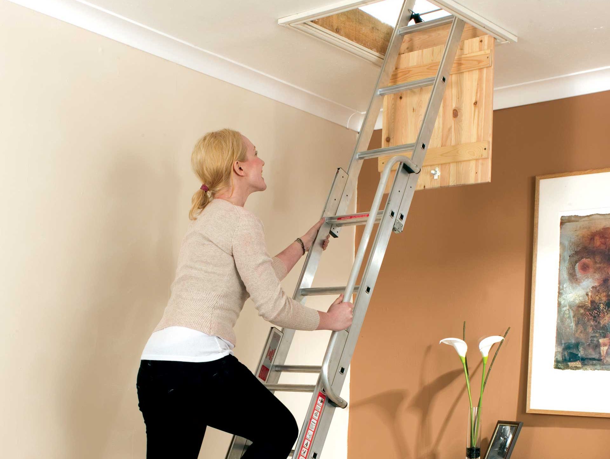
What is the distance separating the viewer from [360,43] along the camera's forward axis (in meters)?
2.91

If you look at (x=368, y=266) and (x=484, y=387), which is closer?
(x=368, y=266)

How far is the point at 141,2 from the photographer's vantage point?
2.57 metres

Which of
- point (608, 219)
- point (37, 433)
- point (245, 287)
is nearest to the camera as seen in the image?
point (245, 287)

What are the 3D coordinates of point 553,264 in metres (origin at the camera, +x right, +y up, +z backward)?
(1.15, -0.16, -3.00)

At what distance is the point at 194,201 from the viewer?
84.4 inches

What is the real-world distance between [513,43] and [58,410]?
2.37 m

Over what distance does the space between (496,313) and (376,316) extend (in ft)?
2.33

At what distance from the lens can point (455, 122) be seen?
268 cm

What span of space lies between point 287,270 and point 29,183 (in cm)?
103

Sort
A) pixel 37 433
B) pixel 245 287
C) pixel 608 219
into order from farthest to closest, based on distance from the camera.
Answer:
pixel 608 219, pixel 37 433, pixel 245 287

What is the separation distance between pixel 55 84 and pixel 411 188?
1443 millimetres

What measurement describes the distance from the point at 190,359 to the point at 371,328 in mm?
1953

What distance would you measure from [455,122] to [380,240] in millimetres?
736

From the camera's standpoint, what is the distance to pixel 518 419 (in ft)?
9.87

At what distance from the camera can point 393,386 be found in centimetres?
348

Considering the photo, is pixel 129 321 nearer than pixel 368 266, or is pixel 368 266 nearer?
pixel 368 266

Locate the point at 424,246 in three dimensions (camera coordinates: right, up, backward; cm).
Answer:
(64, -9, -351)

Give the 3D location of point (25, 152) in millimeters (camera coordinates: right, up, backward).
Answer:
(-1048, 288, -2432)

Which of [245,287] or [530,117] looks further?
[530,117]

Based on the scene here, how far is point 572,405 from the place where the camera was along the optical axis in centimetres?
285

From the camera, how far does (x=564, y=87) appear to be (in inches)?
122

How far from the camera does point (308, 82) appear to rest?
133 inches
